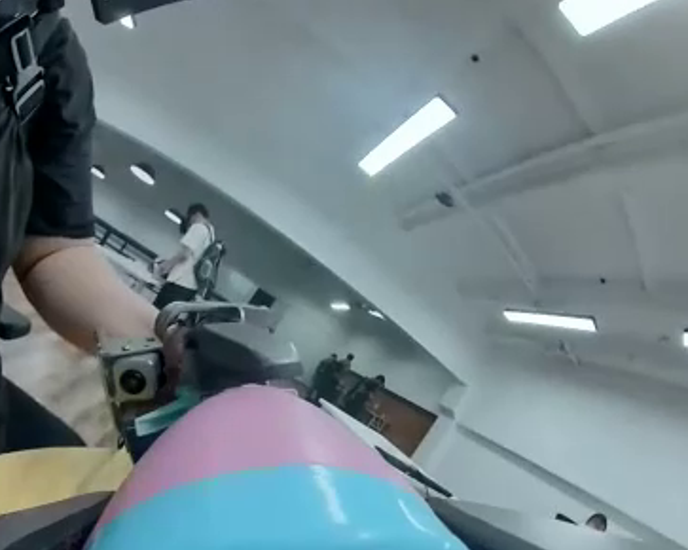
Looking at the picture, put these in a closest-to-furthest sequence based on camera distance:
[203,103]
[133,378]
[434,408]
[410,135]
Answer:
[133,378] < [410,135] < [203,103] < [434,408]

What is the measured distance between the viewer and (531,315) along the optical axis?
13.349 ft

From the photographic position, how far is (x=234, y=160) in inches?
170.09

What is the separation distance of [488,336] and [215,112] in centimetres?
691.0

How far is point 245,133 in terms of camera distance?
4.351 meters

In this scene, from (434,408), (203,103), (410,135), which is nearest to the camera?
(410,135)

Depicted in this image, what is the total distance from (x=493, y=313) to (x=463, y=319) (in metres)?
0.637

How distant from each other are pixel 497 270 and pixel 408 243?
1611mm

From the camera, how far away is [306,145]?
466.4 centimetres

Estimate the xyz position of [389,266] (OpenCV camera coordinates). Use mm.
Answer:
(821, -162, 5355)

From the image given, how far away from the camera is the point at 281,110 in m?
4.338

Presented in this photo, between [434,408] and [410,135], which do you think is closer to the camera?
[410,135]

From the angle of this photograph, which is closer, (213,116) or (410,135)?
(410,135)

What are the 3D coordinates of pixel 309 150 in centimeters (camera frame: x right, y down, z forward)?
(-49.2, -203.6, 470.5)

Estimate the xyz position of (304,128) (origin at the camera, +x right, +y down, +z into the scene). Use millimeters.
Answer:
(-541, -2335, 4492)

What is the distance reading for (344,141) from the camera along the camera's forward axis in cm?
453.3

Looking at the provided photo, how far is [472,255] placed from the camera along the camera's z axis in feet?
16.566

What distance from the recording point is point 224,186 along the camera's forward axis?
167.80 inches

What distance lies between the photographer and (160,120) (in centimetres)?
386.3

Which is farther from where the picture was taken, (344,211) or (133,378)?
(344,211)

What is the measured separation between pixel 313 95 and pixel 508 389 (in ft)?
20.320

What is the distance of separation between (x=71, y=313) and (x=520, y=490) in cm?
600.4

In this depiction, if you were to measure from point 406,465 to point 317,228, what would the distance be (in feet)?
13.368
